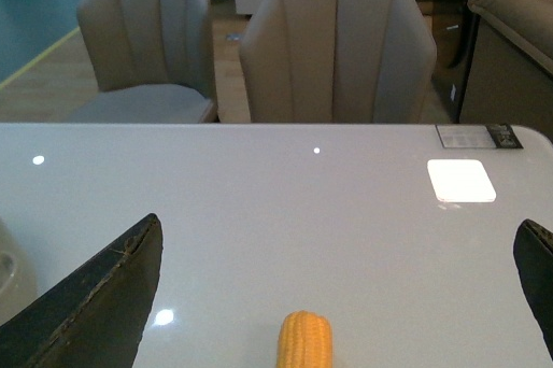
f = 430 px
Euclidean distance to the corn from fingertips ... 12.6in.
